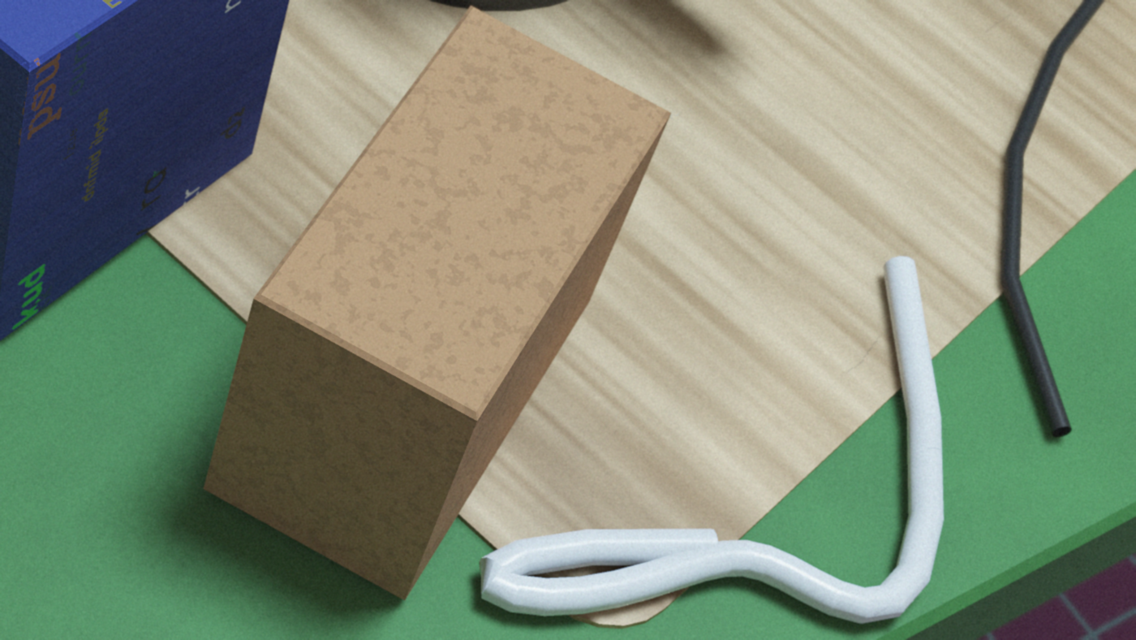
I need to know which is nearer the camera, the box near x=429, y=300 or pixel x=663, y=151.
The box near x=429, y=300
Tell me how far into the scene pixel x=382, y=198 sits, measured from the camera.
Roughly 41.2 centimeters
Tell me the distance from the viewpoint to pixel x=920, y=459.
Roughly 47.5 centimeters
